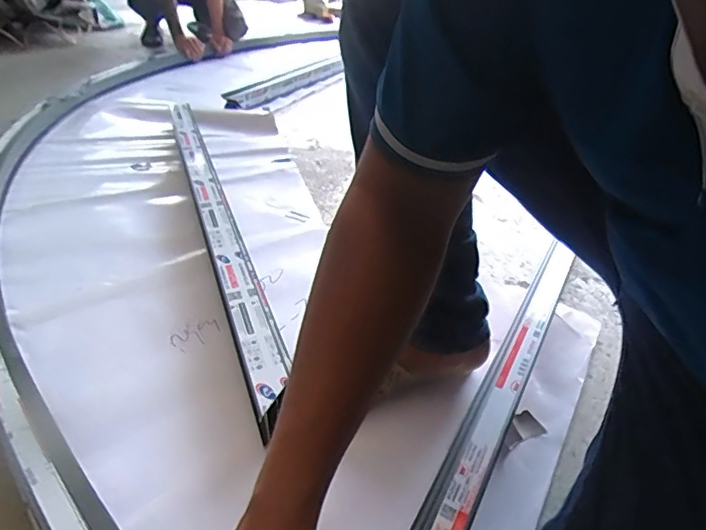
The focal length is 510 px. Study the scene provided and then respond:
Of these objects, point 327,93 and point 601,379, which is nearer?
point 601,379

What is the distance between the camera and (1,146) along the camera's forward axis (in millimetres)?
1187

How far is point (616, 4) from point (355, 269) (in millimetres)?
220

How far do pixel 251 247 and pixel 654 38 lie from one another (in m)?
0.803

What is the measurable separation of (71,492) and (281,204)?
75.3 centimetres

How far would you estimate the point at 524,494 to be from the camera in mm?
573

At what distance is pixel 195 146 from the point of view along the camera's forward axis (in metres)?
1.234

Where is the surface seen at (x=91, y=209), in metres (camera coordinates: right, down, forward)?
(-0.554, -0.116, 1.096)

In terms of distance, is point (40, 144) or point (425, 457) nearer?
point (425, 457)

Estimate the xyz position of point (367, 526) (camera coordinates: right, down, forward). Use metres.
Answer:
(0.016, 0.290, 0.567)

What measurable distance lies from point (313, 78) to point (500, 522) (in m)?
1.844

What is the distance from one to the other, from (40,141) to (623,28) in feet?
4.880

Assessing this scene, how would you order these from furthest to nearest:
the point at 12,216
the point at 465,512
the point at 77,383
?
the point at 12,216 > the point at 77,383 > the point at 465,512

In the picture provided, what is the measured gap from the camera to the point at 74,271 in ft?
3.045

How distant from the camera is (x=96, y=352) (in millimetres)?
741

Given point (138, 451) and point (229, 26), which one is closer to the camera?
point (138, 451)

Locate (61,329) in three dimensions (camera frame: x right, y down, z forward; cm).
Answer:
(-43.1, 9.6, 76.7)

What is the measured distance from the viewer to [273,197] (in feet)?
3.877

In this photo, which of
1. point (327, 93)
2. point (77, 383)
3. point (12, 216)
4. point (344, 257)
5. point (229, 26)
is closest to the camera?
point (344, 257)

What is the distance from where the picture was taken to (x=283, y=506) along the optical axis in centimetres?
32.9

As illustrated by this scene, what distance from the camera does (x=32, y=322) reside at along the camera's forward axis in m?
0.779

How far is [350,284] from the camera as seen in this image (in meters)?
0.367

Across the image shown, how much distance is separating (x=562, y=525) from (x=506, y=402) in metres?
0.177
